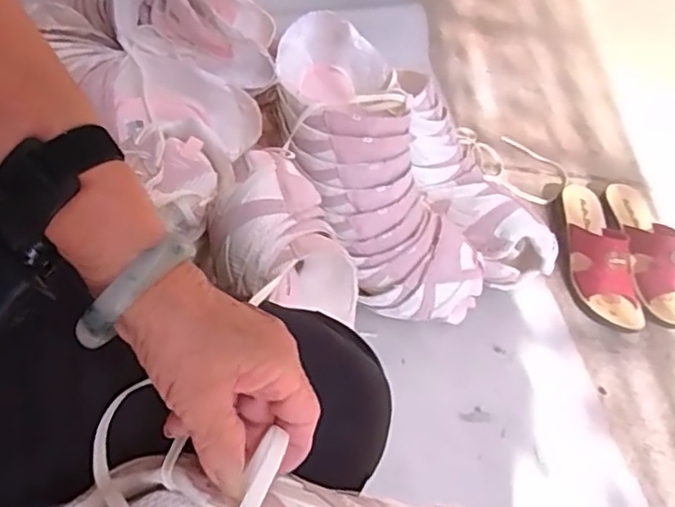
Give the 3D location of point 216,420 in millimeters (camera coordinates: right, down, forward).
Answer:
(-53, 70, 271)

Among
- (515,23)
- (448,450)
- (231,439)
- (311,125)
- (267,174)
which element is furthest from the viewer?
(515,23)

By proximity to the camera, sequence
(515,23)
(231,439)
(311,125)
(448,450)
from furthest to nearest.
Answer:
(515,23) > (448,450) > (311,125) > (231,439)

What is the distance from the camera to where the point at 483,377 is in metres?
0.837

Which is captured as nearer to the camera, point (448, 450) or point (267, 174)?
point (267, 174)

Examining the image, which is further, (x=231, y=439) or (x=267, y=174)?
(x=267, y=174)

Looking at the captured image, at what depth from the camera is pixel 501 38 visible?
46.83 inches

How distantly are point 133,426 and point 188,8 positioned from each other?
1.756 feet

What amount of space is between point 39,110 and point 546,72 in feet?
3.544

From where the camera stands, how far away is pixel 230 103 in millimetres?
717

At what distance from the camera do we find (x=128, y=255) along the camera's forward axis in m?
0.261

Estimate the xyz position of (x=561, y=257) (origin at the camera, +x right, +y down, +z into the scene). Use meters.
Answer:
(0.318, -0.002, 0.947)

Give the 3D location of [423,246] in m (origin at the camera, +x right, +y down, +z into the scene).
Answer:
(0.098, -0.014, 0.751)

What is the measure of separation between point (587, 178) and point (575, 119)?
138 millimetres

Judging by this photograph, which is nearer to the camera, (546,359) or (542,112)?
(546,359)

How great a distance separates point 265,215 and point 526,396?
47.2 cm

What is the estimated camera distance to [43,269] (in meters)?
0.302

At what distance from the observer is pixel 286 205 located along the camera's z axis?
542 millimetres

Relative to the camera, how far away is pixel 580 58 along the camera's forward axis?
1211mm

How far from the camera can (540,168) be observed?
3.423 ft

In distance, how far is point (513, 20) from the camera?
1234mm

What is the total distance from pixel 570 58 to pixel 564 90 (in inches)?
3.58

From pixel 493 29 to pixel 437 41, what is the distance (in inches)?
5.71
